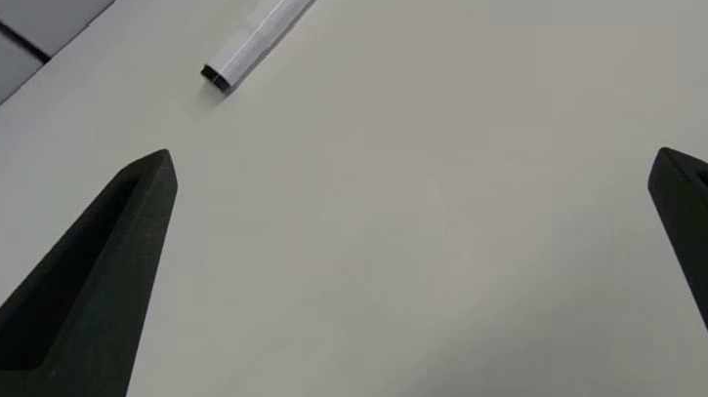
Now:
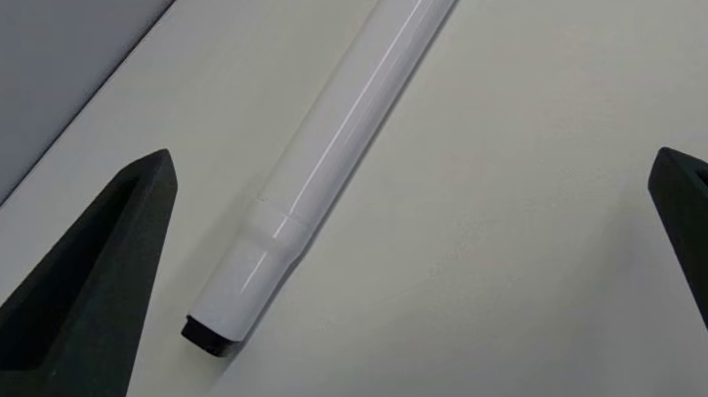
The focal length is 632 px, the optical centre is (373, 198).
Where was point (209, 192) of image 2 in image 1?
[222, 13]
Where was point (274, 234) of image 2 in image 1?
[253, 31]
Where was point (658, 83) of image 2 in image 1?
out of view
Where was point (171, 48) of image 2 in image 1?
out of view
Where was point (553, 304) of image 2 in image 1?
[401, 93]
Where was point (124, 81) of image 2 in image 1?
out of view
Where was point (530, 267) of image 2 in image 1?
[393, 73]
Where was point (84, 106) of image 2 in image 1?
out of view
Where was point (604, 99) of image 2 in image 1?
out of view
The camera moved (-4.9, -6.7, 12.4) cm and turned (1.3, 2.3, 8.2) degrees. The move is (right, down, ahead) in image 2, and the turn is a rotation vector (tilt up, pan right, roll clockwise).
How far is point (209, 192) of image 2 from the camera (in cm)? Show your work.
Match in image 1: (222, 13)
Lens distortion: small
With the camera's turn undone = (222, 13) rotated by (-1.3, -2.3, -8.2) degrees = (172, 52)
Parallax in y = 52 - 192 = -140 px
Pixels from centre = 52 - 198 = -146 px
Depth = (focal length * move down - pixels from centre * move ahead) / parallax = (632 * (-6.7) - (-146) * 12.4) / (-140) = (-4234.4 - (-1810.4)) / (-140) = -2424 / (-140) = 17.3 cm
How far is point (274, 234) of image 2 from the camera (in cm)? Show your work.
Match in image 1: (253, 31)
Lens distortion: small
With the camera's turn undone = (253, 31) rotated by (-1.3, -2.3, -8.2) degrees = (206, 65)
Parallax in y = 65 - 234 = -169 px
Pixels from centre = 65 - 198 = -133 px
Depth = (focal length * move down - pixels from centre * move ahead) / parallax = (632 * (-6.7) - (-133) * 12.4) / (-169) = (-4234.4 - (-1649.2)) / (-169) = -2585.2 / (-169) = 15.3 cm
